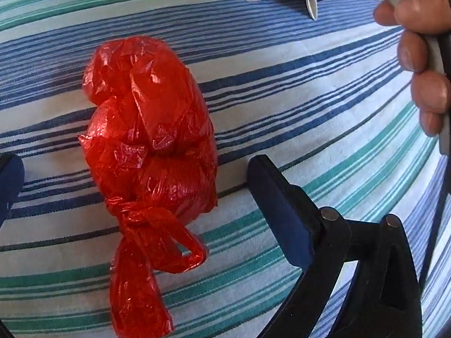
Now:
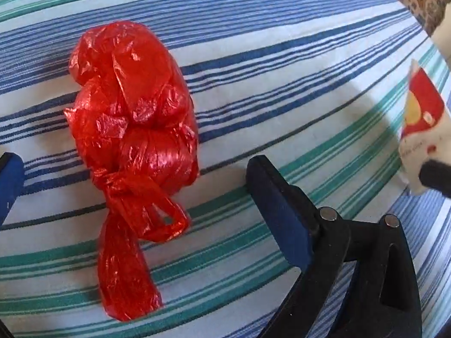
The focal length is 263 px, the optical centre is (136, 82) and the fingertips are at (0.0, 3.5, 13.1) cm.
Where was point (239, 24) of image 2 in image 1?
[257, 38]
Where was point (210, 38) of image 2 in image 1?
[228, 52]
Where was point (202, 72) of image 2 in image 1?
[220, 90]
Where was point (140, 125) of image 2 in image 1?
[159, 153]
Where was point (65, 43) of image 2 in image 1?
[78, 54]
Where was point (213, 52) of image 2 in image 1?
[231, 68]
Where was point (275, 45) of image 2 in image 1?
[293, 61]
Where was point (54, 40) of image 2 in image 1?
[66, 51]
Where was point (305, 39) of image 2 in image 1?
[322, 54]
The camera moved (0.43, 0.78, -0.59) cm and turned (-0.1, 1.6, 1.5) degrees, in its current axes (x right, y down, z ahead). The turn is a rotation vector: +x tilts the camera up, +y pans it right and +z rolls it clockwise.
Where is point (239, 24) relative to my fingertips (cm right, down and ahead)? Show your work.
Match in image 1: (257, 38)
Lens distortion: significant, but it mostly cancels in the depth
Corrected for the turn = (257, 38) rotated by (0.1, -1.6, -1.5) degrees = (247, 35)
Shift in y = 35 - 24 = 11 px
Pixels from centre = 35 - 82 = -47 px
Depth = (focal length * move down - pixels from centre * move ahead) / shift = (263 * 0.78 - (-47) * (-0.59)) / 11 = (205.14 - 27.73) / 11 = 177.41 / 11 = 16.1 cm
Right of the camera ≈ 6.8 cm
Down from the camera ≈ -3.8 cm
From the fingertips = (right, down, depth) - fingertips = (6.8, -3.8, 16.1) - (0.0, 3.5, 13.1) = (6.8, -7.3, 3.0) cm
If I closed now, would that point be between the fingertips? no
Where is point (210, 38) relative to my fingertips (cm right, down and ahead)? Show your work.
Match in image 1: (228, 52)
Lens distortion: small
Corrected for the turn = (228, 52) rotated by (0.1, -1.6, -1.5) degrees = (219, 50)
Shift in y = 50 - 38 = 12 px
Pixels from centre = 50 - 82 = -32 px
Depth = (focal length * move down - pixels from centre * move ahead) / shift = (263 * 0.78 - (-32) * (-0.59)) / 12 = (205.14 - 18.88) / 12 = 186.26 / 12 = 15.5 cm
Right of the camera ≈ 4.6 cm
Down from the camera ≈ -2.7 cm
From the fingertips = (right, down, depth) - fingertips = (4.6, -2.7, 15.5) - (0.0, 3.5, 13.1) = (4.6, -6.2, 2.4) cm
If I closed now, would that point be between the fingertips? no
